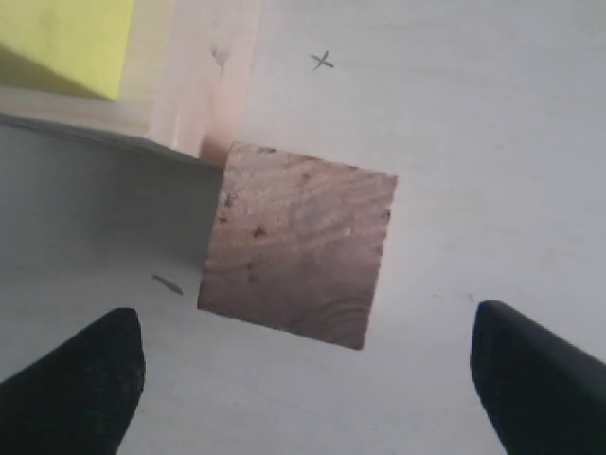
side offset the bright yellow cube at (62, 46) = Left 47 millimeters
vertical aim offset for the bright yellow cube at (62, 46), gripper frame = Up 71 millimeters
depth at the bright yellow cube at (62, 46) = 88 millimeters
